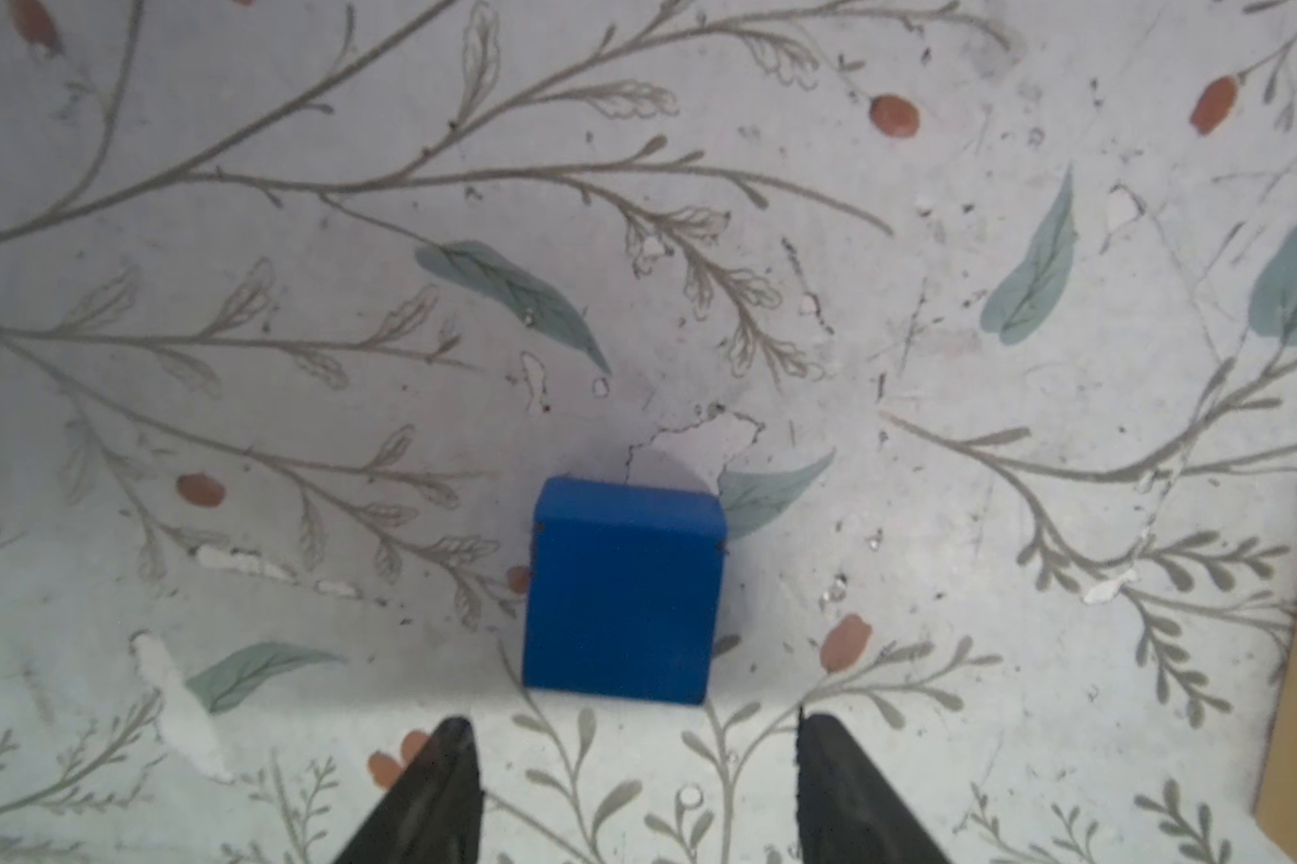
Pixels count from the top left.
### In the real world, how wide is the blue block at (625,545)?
About 2.8 cm.

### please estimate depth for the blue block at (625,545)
The depth is 9.7 cm.

